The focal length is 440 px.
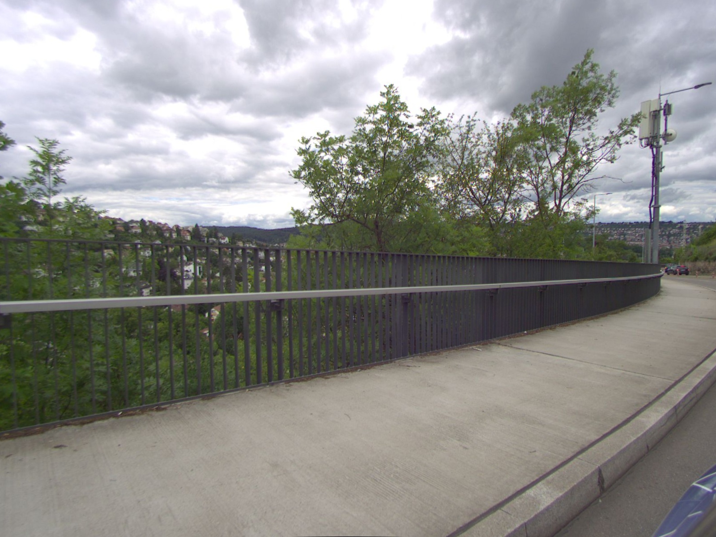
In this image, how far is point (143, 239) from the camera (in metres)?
3.51

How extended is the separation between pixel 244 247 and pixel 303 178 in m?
4.30

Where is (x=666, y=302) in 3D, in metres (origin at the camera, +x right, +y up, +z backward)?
(9.81, -1.05, -14.34)

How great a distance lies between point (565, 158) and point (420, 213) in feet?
23.0

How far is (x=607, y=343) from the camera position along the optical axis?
711cm

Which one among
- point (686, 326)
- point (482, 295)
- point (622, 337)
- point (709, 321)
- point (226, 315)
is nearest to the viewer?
point (226, 315)

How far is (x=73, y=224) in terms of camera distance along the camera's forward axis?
181 inches

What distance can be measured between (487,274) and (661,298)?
12.4 metres

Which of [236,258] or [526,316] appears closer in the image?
[236,258]

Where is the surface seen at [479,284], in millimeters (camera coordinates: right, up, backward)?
(1768, -227, -6510)

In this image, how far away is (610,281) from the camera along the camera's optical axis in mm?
11389

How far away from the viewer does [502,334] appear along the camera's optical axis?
732cm

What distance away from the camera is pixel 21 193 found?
15.6 ft

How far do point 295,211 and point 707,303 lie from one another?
48.0ft

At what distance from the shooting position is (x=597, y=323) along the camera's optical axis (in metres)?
9.10

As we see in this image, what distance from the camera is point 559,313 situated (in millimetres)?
9044

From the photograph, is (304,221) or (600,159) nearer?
(304,221)

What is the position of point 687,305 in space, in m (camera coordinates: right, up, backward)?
(9.89, -1.08, -13.55)

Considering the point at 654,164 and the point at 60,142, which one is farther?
the point at 654,164

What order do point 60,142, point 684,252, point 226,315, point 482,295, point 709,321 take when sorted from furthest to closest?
point 684,252, point 709,321, point 482,295, point 60,142, point 226,315

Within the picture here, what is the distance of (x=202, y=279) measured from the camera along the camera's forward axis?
378 centimetres

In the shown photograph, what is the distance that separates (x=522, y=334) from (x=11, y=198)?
730 centimetres

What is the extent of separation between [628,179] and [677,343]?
6.42 metres
